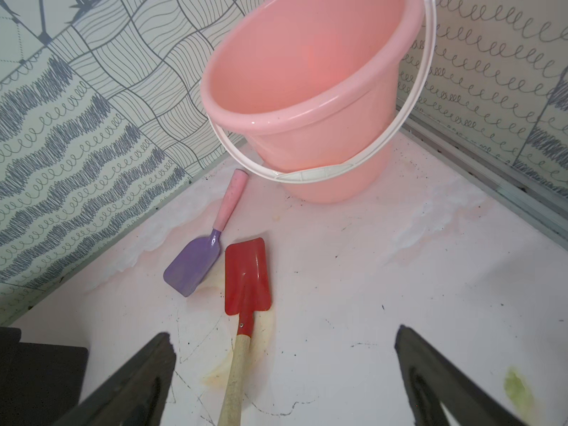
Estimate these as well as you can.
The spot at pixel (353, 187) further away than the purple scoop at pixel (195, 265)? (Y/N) N.
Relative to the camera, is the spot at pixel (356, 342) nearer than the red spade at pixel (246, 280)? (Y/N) Y.
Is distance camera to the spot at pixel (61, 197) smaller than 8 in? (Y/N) N.
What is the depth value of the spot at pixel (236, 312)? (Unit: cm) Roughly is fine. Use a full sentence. The camera sees the spot at pixel (236, 312) at a depth of 32 cm.
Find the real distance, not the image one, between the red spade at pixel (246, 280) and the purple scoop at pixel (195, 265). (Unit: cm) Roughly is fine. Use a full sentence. The red spade at pixel (246, 280) and the purple scoop at pixel (195, 265) sit about 10 cm from each other.
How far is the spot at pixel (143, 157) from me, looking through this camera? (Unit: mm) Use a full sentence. The spot at pixel (143, 157) has a depth from the camera of 438 mm.
